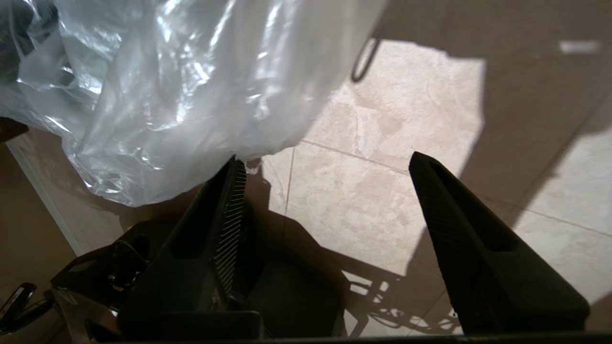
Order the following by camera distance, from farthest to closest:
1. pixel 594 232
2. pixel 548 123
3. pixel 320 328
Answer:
pixel 320 328 → pixel 594 232 → pixel 548 123

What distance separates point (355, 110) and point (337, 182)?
0.124 meters

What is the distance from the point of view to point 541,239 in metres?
0.408

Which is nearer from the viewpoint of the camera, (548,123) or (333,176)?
(548,123)

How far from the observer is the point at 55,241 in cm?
89.8

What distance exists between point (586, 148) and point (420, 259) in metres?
0.270

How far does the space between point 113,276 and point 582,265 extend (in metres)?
0.623

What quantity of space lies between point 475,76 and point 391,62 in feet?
0.285

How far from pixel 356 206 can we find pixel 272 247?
7.80 inches

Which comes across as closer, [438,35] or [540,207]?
[438,35]

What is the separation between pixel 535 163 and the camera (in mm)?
352

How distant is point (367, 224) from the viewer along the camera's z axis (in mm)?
497

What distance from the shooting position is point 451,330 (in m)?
0.594

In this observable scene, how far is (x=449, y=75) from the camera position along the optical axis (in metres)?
0.326

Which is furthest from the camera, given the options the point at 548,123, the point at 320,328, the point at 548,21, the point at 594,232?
the point at 320,328

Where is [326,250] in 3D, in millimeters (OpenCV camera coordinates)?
(36, 142, 572)

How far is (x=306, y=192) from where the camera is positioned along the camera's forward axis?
0.502 metres

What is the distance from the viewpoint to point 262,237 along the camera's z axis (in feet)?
1.899

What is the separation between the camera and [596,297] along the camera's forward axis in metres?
0.437

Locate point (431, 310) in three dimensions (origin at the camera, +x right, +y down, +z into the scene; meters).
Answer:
(0.234, 0.258, 0.580)

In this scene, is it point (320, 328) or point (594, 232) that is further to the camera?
point (320, 328)

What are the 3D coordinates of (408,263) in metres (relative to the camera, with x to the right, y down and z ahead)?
(0.171, 0.153, 0.523)

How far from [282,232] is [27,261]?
2.506 ft
